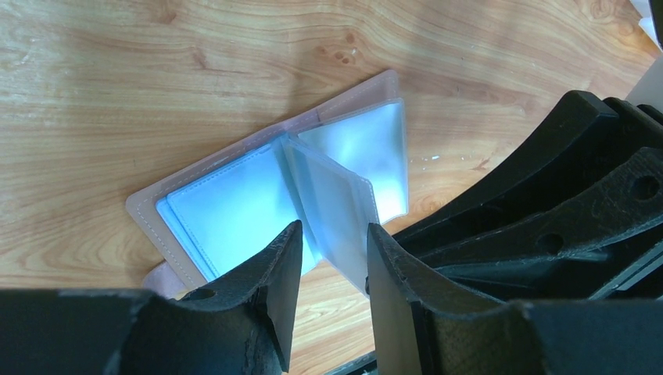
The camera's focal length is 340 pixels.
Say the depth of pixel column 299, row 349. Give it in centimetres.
about 27 centimeters
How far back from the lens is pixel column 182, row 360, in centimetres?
about 4 centimeters
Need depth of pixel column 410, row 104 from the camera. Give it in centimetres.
about 22 centimeters
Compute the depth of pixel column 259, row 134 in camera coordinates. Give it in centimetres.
about 17 centimeters
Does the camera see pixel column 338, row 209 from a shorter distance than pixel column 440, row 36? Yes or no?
yes
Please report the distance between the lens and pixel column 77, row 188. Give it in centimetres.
about 14 centimeters
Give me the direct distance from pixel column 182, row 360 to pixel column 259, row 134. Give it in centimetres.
about 14 centimeters
